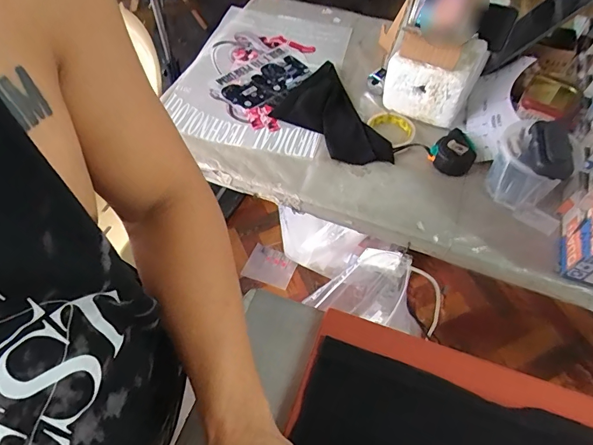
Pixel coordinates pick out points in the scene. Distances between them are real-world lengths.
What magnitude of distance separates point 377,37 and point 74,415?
0.968 metres

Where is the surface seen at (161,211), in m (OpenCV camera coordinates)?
(-0.111, -0.009, 0.329)

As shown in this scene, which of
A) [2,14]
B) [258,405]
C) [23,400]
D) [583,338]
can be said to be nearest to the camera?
[2,14]

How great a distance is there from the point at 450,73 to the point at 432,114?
0.093 meters

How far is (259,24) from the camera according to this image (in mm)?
1009

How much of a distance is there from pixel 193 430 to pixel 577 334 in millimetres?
1437

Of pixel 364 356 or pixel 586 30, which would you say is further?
pixel 586 30

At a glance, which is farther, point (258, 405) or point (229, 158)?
point (229, 158)

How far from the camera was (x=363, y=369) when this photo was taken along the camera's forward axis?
393mm

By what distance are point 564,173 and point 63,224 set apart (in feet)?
2.073

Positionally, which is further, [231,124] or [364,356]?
[231,124]

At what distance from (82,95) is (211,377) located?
0.744 ft

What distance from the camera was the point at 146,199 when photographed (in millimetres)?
320

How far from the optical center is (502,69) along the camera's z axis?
0.821 metres

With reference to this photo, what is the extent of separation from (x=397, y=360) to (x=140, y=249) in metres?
0.266

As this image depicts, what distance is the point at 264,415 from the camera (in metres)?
0.329

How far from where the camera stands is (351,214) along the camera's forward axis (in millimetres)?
678

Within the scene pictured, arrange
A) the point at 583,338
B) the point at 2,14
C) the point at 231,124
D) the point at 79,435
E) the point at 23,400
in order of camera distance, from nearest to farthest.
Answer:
the point at 2,14 → the point at 23,400 → the point at 79,435 → the point at 231,124 → the point at 583,338

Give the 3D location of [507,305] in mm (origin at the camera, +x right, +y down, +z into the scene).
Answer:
(741, 290, 1431)

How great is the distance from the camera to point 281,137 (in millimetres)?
793

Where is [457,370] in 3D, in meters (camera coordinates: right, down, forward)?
(0.156, 0.144, 0.395)

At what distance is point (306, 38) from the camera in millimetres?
986

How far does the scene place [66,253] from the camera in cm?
20.9
